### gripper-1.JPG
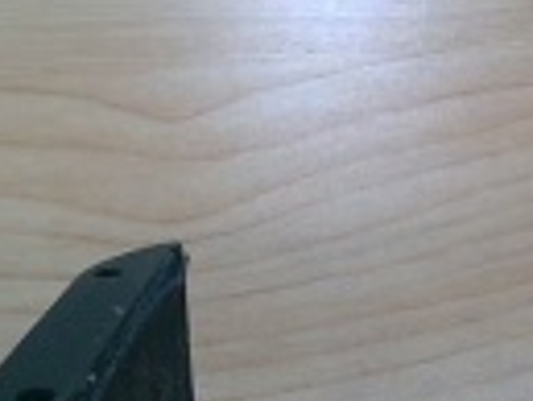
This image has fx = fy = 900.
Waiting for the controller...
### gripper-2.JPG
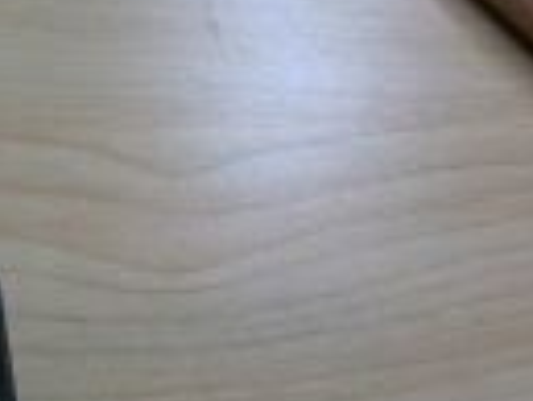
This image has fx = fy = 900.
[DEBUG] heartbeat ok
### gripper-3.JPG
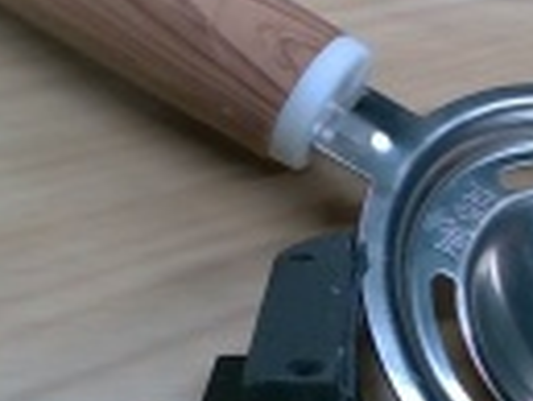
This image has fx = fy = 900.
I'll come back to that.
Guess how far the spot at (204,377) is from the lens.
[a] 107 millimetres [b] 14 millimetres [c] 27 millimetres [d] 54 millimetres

a

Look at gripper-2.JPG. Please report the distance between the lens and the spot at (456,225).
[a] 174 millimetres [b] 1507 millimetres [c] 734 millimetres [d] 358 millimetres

a

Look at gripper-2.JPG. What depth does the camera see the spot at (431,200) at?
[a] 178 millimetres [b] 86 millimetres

a

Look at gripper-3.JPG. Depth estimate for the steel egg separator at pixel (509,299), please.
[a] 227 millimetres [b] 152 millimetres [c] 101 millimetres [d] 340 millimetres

c

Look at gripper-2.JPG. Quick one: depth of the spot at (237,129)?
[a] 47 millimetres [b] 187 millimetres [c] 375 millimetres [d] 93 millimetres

b

